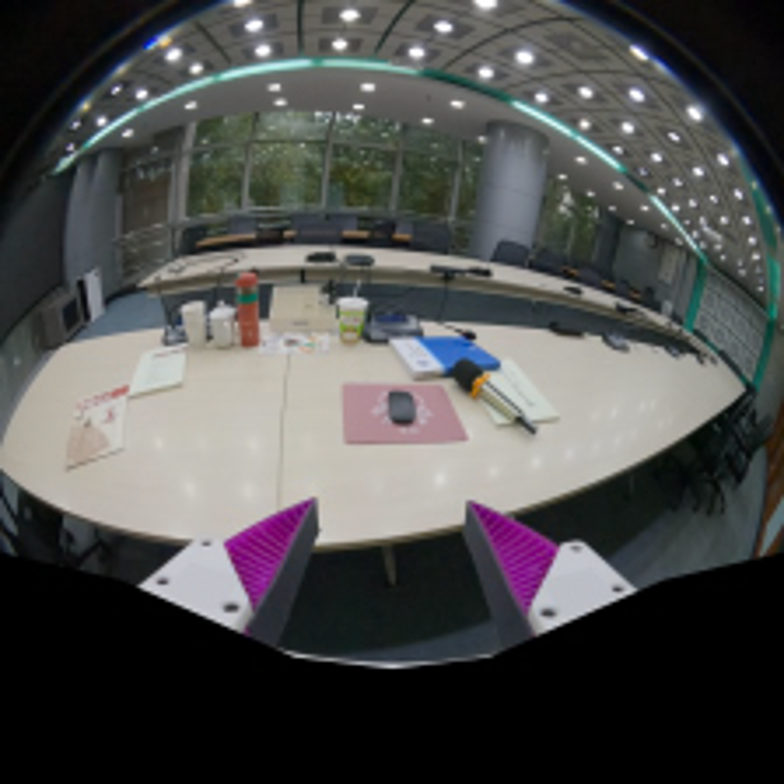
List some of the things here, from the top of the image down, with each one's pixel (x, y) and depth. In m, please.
red thermos bottle: [246, 302]; 0.780 m
green and white cup: [351, 309]; 0.851 m
white bottle: [222, 320]; 0.769 m
black conference phone: [383, 323]; 0.998 m
black conference phone: [614, 341]; 1.354 m
blue folder: [446, 351]; 0.915 m
white notebook: [159, 369]; 0.683 m
black and orange microphone: [470, 376]; 0.752 m
white notebook: [509, 376]; 0.871 m
black computer mouse: [400, 404]; 0.678 m
red mouse pad: [365, 421]; 0.647 m

